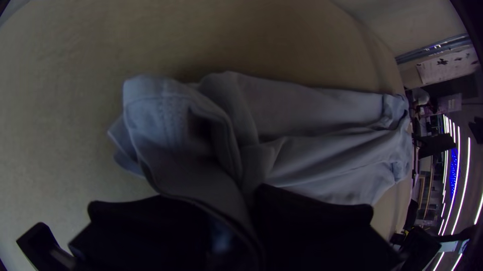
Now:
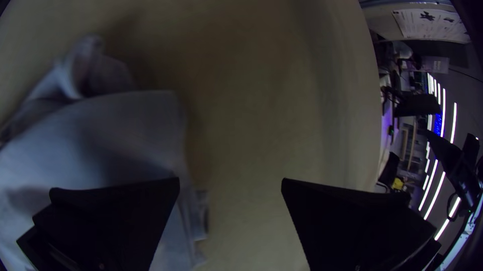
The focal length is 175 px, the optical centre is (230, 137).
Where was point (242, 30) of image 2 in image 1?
[367, 86]
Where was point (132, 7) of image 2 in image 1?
[329, 49]
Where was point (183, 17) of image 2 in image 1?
[349, 70]
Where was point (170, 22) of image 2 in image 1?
[346, 71]
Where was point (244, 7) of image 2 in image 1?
[365, 71]
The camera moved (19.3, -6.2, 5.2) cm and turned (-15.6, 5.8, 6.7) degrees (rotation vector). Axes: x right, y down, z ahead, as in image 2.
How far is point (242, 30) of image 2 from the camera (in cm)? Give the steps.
Same point in image 1: (367, 86)
Lens distortion: too large to triangulate
Depth ≈ 16.3 cm
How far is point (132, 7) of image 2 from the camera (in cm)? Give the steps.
Same point in image 1: (329, 49)
Lens distortion: too large to triangulate
Depth ≈ 10.8 cm
